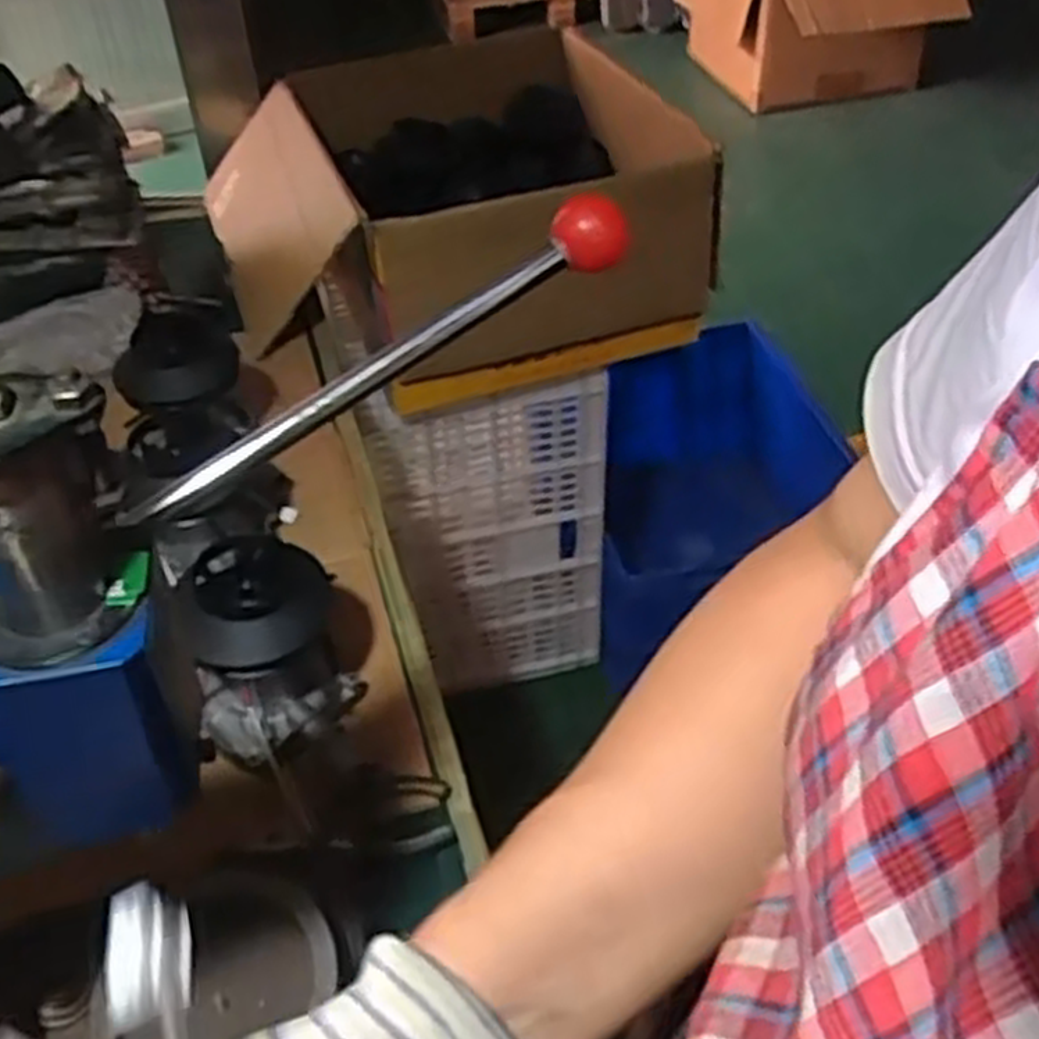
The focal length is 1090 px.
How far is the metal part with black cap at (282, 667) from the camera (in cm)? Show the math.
Edges: (225, 542), (294, 752)
True span ≈ 15.3 cm
Span in the image = √((294 - 225)² + (752 - 542)²) = 221 px
Depth = focal length × true span / span in the image = 1090 × 15.3 / 221 = 75.5 cm
